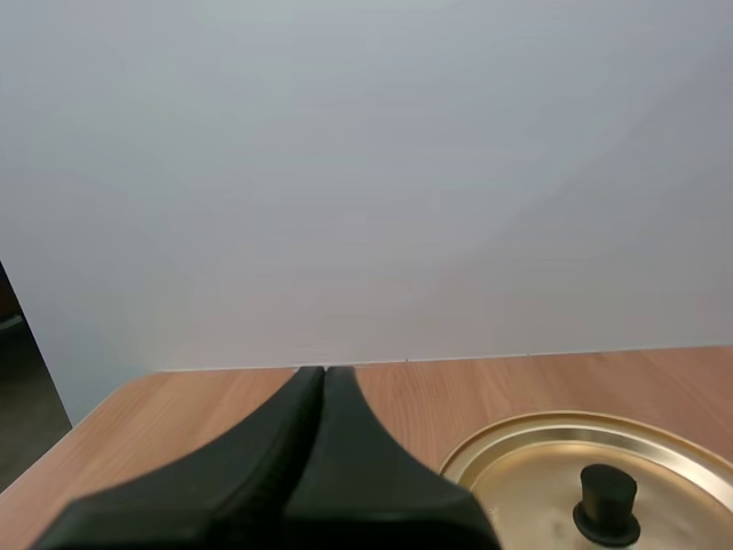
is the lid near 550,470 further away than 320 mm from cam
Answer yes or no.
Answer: No.
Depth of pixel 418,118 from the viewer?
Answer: 419 mm.
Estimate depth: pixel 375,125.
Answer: 423 mm.
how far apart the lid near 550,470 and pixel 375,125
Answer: 322 mm.
